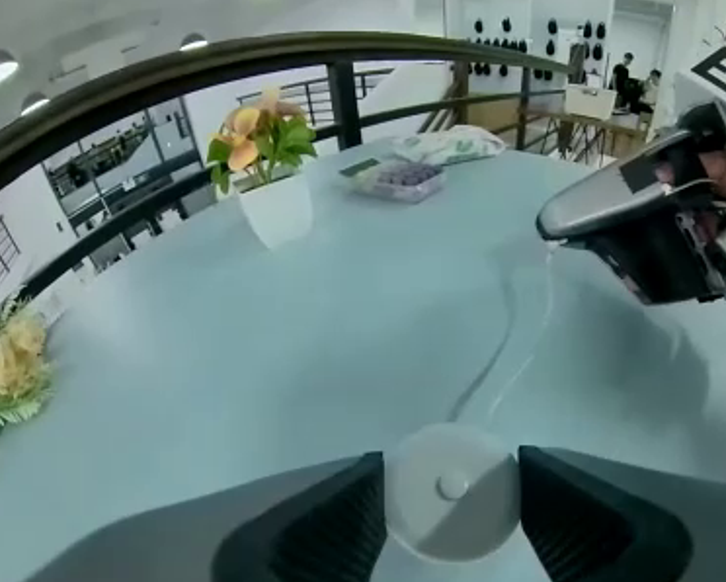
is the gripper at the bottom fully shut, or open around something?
It's open partway, with its jaws on either side of a round white object.

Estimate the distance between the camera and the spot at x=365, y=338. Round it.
~0.20 m.

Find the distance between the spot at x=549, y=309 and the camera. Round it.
~0.18 m.

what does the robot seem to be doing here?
It seems to be holding a round white object while a thin pale strand runs from it towards a second gripper.

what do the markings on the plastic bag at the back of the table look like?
The bag is whitish with some green print on it.

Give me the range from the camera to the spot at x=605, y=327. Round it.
~0.15 m.

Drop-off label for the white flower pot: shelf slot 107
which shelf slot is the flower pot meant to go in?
Shelf slot 107

